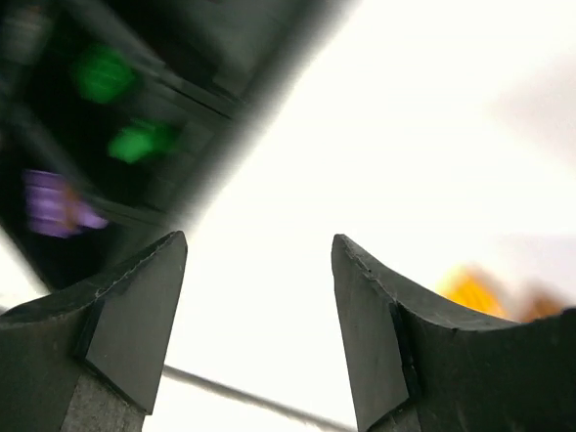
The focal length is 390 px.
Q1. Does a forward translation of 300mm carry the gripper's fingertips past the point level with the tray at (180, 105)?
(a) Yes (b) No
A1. (a)

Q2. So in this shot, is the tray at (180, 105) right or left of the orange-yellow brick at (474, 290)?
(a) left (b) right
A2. (a)

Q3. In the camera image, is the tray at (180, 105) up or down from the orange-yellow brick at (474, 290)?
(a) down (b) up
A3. (b)

